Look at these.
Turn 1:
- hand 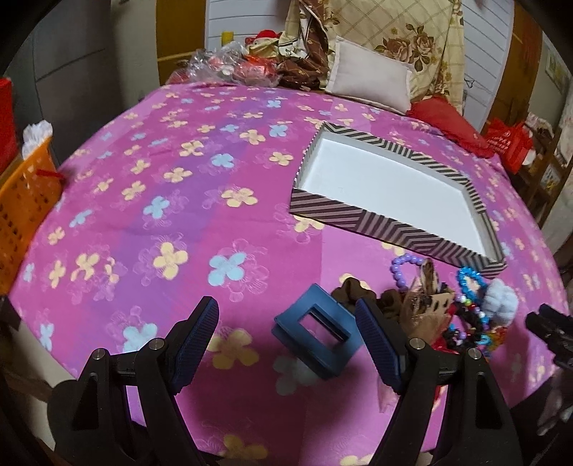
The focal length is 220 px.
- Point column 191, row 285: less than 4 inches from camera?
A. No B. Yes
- A.
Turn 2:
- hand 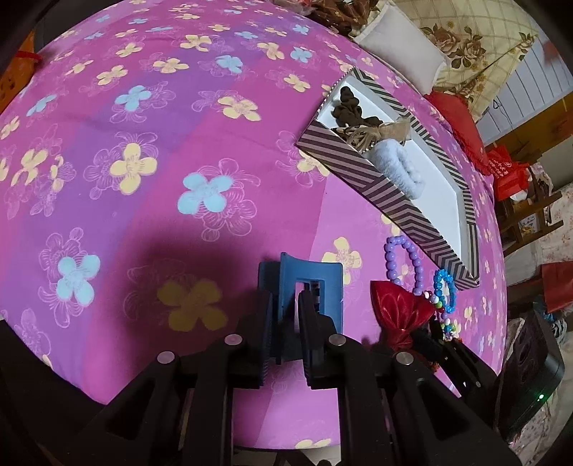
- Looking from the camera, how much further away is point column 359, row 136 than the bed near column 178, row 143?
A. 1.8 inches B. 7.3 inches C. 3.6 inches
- A.
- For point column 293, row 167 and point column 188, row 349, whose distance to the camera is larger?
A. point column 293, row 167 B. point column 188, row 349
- A.
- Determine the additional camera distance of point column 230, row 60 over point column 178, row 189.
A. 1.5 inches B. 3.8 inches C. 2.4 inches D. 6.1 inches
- C.
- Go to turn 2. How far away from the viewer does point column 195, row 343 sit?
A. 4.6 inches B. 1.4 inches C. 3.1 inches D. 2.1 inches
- A.
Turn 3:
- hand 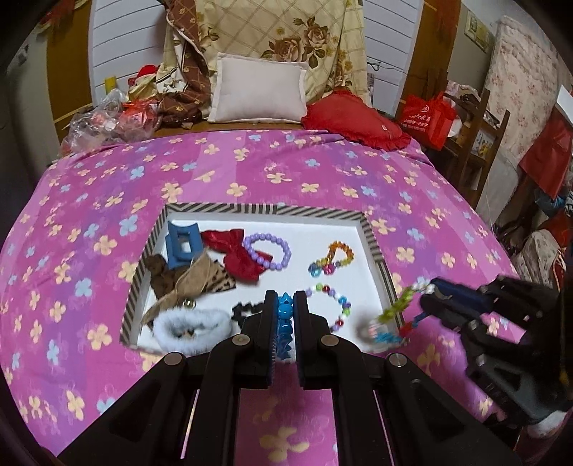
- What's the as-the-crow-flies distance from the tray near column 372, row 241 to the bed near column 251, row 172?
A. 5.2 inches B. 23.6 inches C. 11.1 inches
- C.
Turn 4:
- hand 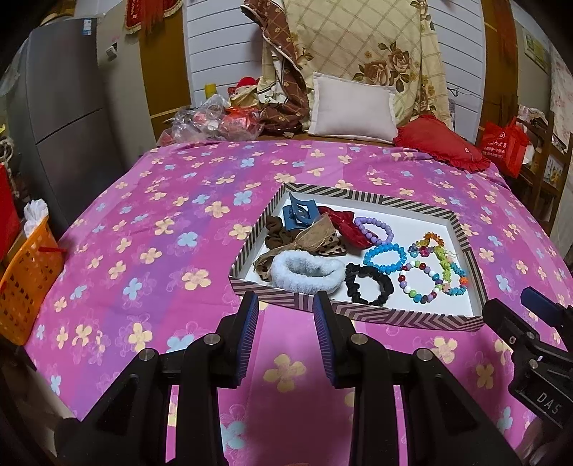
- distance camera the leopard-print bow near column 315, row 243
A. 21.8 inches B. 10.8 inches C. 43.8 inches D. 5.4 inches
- B.
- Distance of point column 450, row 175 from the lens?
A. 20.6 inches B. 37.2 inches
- A.
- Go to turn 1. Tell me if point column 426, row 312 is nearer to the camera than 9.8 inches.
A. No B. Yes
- B.
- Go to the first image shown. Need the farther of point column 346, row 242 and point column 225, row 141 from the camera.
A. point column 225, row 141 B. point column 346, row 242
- A.
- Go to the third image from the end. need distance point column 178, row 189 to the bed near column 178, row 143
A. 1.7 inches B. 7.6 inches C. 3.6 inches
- A.
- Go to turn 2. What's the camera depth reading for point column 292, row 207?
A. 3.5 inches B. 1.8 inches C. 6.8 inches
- C.
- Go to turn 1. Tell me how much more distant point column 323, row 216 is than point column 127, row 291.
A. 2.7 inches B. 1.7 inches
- A.
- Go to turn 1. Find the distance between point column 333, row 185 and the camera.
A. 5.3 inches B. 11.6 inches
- B.
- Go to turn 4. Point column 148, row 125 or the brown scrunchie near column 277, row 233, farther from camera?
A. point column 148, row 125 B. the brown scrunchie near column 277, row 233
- A.
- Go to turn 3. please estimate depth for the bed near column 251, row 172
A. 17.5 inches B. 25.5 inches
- A.
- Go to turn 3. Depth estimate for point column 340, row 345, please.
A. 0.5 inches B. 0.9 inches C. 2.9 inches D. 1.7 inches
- C.
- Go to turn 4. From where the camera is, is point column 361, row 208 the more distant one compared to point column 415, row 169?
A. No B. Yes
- A.
